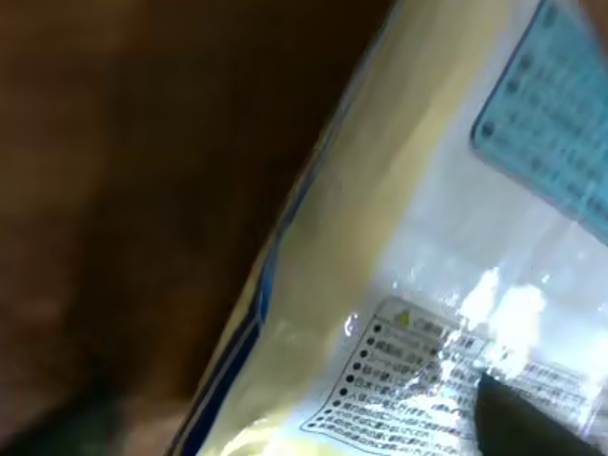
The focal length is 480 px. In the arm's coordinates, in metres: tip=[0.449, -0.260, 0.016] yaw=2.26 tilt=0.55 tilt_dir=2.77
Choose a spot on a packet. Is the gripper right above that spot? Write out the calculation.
Packet: at (477, 250)
Where the gripper would land: (291, 396)
Gap right in the image ≈ 0.040 m
Gap up in the image ≈ 0.028 m
Image right, in the arm's axes = (cos(yaw), sin(yaw)) = (cos(2.26), sin(2.26)) = (-0.636, 0.772)
Image up, in the arm's axes = (-sin(yaw), cos(yaw)) = (-0.772, -0.636)
Move = gap right * image right + gap up * image up = 0.040 * (-0.636, 0.772) + 0.028 * (-0.772, -0.636) = (-0.047, 0.013) m
Goal = tip + move = (0.449, -0.260) + (-0.047, 0.013) = (0.402, -0.247) m
Distance to move = sqrt((-0.047)^2 + 0.013^2) = 0.049 m
Lined up (within 0.02 m)? 0.049 >= 0.02, so no
